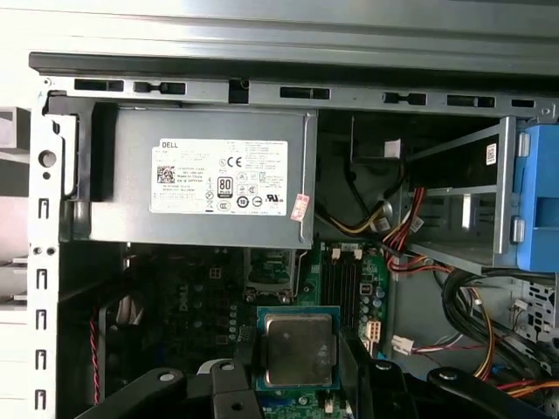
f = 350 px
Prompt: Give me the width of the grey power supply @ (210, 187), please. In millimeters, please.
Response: 79mm

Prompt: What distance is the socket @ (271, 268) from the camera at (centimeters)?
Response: 34.2cm

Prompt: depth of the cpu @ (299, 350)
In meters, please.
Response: 0.153m

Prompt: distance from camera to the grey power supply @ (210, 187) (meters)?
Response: 0.198m

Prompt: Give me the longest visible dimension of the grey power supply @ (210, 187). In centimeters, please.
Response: 11.5cm

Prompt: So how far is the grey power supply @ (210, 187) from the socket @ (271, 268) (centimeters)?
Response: 16.2cm

